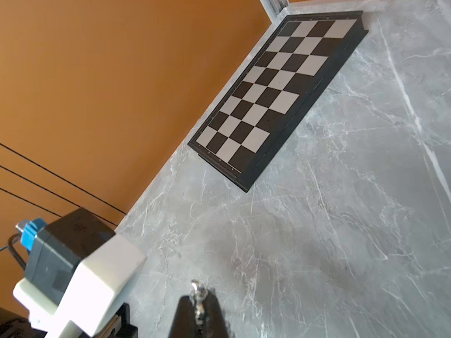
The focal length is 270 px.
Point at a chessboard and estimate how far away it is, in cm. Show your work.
Pixel: (245, 130)
Opposite edges: (216, 169), (334, 13)
Size in the image = √((334 − 216)² + (169 − 13)²) = 196 px
Physical size ≈ 31.6 cm
Distance from the camera = focal length × physical size / size in the image = 270 × 31.6 / 196 = 43.5 cm
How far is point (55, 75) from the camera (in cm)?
49.9
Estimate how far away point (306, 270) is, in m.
0.308
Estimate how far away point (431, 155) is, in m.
0.287
